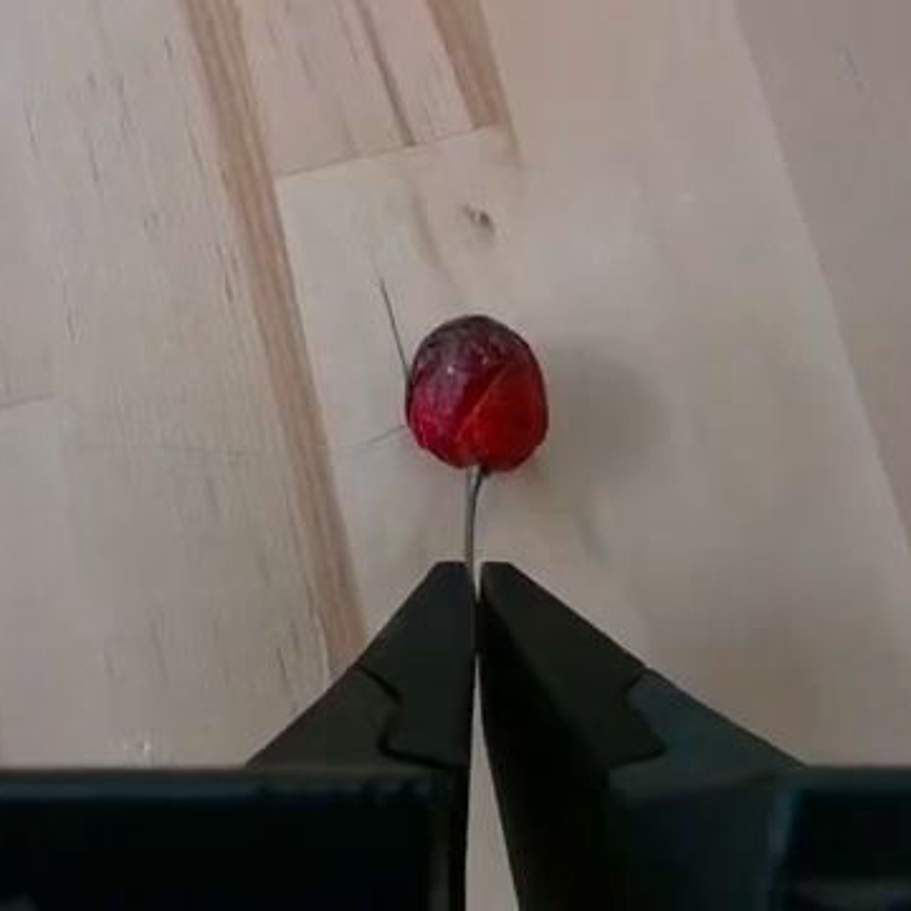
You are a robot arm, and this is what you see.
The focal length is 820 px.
the red cherry z-depth	12.0 cm
the red cherry real width	2.0 cm
